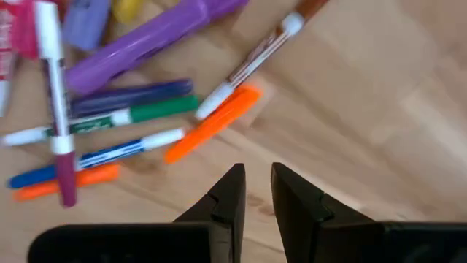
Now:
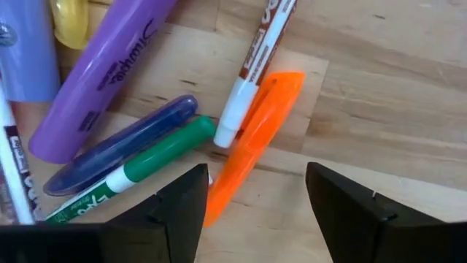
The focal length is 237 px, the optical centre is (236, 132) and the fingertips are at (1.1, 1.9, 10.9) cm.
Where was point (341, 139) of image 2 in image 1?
[268, 134]
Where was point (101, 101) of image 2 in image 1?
[133, 66]
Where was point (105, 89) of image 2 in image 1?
[138, 61]
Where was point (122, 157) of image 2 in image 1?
[129, 103]
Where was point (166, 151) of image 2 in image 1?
[161, 109]
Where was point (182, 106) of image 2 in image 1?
[182, 85]
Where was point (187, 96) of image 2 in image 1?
[188, 79]
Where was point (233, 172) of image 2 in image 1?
[199, 136]
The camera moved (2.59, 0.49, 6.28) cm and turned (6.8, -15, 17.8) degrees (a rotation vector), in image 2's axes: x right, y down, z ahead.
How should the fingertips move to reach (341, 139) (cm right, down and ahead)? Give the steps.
Same point in image 1: (268, 134)
Lens distortion: small
With the camera's turn undone = (268, 134) rotated by (-6.8, 15, -17.8) degrees = (338, 142)
Disparity in x = 338 - 341 = -3 px, too small to triangulate
Depth by eye: about 11.2 cm
Right of the camera = (x - centre x) * depth / focal length = (341 - 236) * 11.2 / 237 = 5.0 cm
Down from the camera = (y - centre y) * depth / focal length = (139 - 132) * 11.2 / 237 = 0.3 cm
Offset = (right, down, depth) - fingertips = (5.0, 0.3, 11.2) - (1.1, 1.9, 10.9) = (3.9, -1.6, 0.3) cm
Between the fingers? maybe
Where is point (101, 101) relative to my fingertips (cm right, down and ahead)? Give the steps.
Same point in image 1: (133, 66)
Lens distortion: small
With the camera's turn undone = (133, 66) rotated by (-6.8, 15, -17.8) degrees = (192, 121)
Disparity in x = 192 - 101 = 91 px
Pixels from centre = 192 - 236 = -44 px
Depth = (focal length * move right - pixels from centre * move ahead) / disparity = (237 * 2.59 - (-44) * 6.28) / 91 = (613.83 - (-276.32)) / 91 = 890.15 / 91 = 9.8 cm
Right of the camera = (x - centre x) * depth / focal length = (101 - 236) * 9.8 / 237 = -5.6 cm
Down from the camera = (y - centre y) * depth / focal length = (101 - 132) * 9.8 / 237 = -1.3 cm
Offset = (right, down, depth) - fingertips = (-5.6, -1.3, 9.8) - (1.1, 1.9, 10.9) = (-6.7, -3.2, -1.1) cm
Between the fingers? no
